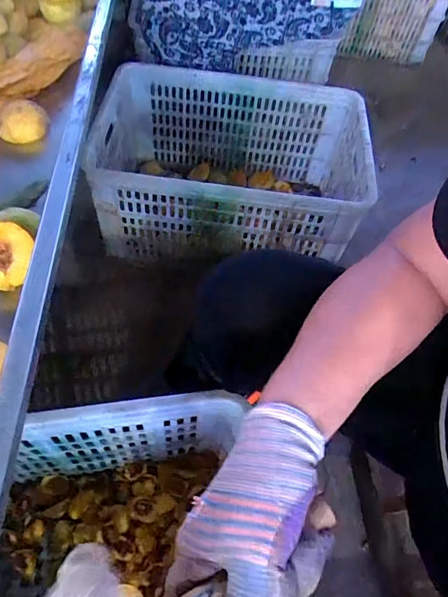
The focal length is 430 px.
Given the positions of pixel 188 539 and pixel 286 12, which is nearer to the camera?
pixel 188 539

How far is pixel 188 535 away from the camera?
247 mm

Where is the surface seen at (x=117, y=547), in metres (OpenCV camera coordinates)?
(-0.158, 0.368, 0.633)

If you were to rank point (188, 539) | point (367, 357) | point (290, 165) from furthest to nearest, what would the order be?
point (290, 165) → point (367, 357) → point (188, 539)

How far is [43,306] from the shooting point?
38.1cm

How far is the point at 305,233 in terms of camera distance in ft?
2.699

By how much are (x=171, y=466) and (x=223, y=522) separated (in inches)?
19.54

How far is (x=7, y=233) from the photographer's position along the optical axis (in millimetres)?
420

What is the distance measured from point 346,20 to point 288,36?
0.575ft

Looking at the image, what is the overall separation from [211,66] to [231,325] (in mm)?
809

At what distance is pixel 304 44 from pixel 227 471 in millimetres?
1108

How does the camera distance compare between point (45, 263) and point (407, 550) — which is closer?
point (45, 263)

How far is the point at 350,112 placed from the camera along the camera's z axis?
925mm

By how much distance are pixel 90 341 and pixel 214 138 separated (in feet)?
1.948

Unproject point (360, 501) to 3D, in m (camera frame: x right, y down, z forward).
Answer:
(0.224, 0.333, 0.711)

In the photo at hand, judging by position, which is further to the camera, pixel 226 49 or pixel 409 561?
pixel 226 49

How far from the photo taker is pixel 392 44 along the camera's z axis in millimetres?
1573

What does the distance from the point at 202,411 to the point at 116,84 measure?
730 mm

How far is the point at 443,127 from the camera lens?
59.90 inches

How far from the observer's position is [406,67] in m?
1.653

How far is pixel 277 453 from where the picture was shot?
0.257 m

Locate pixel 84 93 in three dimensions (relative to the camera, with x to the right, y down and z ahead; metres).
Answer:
(-0.179, -0.262, 0.533)

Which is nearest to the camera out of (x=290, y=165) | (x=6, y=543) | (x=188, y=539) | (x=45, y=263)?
(x=188, y=539)
